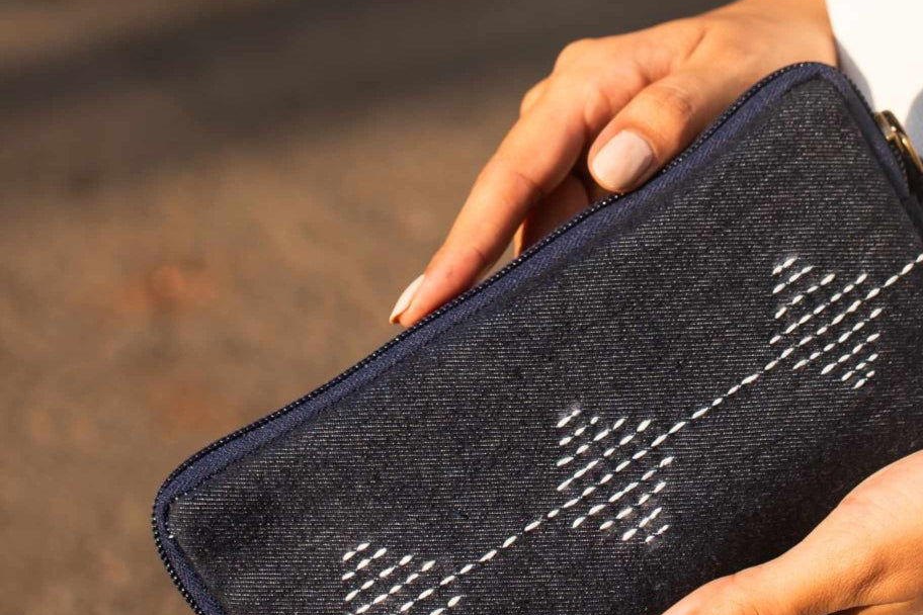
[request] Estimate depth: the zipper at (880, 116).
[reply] Looks like 48.9 cm.
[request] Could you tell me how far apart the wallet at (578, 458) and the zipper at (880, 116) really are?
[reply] About 10.5 cm apart.
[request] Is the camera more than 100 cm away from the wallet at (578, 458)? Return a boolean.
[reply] false
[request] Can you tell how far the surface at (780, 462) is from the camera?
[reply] 48.6 cm.
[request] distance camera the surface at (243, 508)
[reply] About 47.2 cm.
